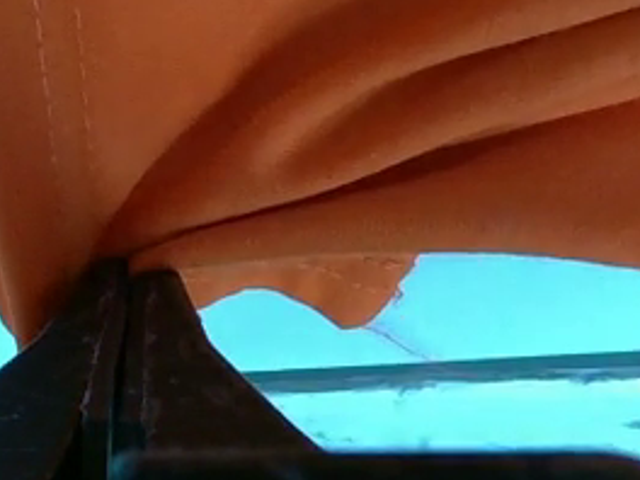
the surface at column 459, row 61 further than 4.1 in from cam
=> yes
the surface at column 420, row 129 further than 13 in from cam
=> no
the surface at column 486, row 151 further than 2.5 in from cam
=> yes
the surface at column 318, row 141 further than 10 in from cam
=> no
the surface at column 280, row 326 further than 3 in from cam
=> yes
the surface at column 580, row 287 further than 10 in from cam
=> no
